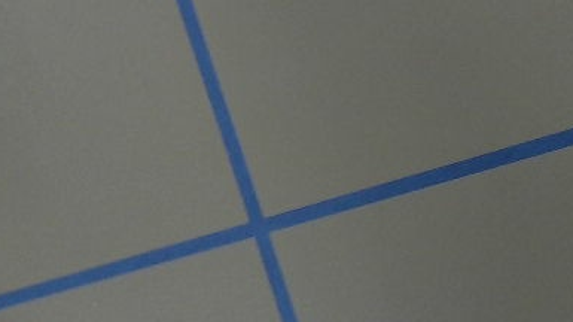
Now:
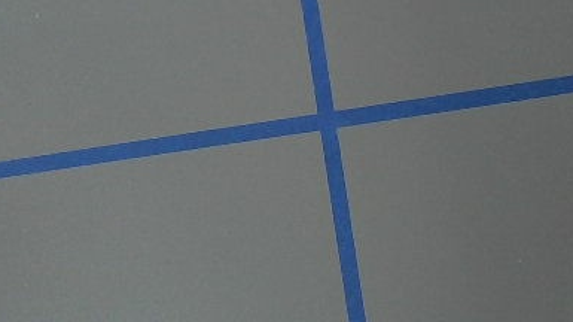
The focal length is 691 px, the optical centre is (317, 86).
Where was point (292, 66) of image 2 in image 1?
[219, 183]
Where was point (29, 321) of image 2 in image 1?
out of view
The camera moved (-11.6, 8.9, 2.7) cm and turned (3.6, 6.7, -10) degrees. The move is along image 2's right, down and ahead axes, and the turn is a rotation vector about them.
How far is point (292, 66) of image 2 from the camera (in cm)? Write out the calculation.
In image 1: (219, 183)
Lens distortion: small
Corrected for the turn = (219, 183) rotated by (-3.6, -6.7, 10) degrees = (114, 204)
Disparity in x = 114 - 292 = -178 px
Pixels from centre = 114 - 317 = -203 px
Depth = (focal length * move right - pixels from centre * move ahead) / disparity = (691 * (-11.6) - (-203) * 2.7) / (-178) = (-8015.6 - (-548.1)) / (-178) = -7467.5 / (-178) = 42.0 cm
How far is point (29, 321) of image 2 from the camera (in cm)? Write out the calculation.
In image 1: out of view, so can't triangulate
Depth: about 42.7 cm
